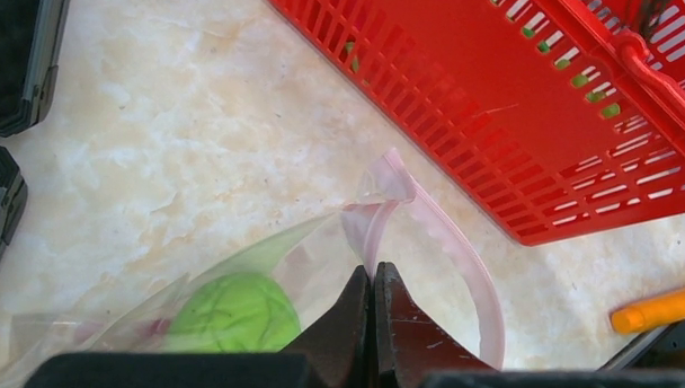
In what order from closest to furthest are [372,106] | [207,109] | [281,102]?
[207,109]
[281,102]
[372,106]

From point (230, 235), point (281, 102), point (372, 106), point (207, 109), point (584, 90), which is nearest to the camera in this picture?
point (584, 90)

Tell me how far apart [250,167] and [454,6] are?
0.21 meters

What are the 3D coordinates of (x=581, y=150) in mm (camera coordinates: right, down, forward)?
(185, -34, 363)

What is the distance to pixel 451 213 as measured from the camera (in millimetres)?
489

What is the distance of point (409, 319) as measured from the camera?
0.320 ft

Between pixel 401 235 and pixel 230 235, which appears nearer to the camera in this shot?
pixel 230 235

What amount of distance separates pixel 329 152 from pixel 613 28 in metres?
0.38

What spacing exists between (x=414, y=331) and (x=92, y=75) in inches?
15.85

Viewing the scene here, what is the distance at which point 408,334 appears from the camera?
0.09m

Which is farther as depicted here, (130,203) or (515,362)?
(515,362)

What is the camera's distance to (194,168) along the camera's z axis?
41.0 cm

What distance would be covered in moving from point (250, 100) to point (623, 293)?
46.4cm

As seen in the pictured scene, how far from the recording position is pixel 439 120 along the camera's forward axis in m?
0.45

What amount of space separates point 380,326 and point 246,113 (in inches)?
14.81

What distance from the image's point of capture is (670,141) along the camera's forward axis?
0.982ft

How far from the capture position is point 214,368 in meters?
0.03

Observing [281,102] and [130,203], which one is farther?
[281,102]

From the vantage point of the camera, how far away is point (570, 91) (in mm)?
334

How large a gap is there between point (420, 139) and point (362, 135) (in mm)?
59

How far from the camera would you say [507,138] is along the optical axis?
1.336ft

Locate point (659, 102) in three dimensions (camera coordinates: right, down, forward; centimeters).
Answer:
(19.5, -5.7, 28.6)

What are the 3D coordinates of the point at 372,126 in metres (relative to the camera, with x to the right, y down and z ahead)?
(0.031, -0.067, 0.493)
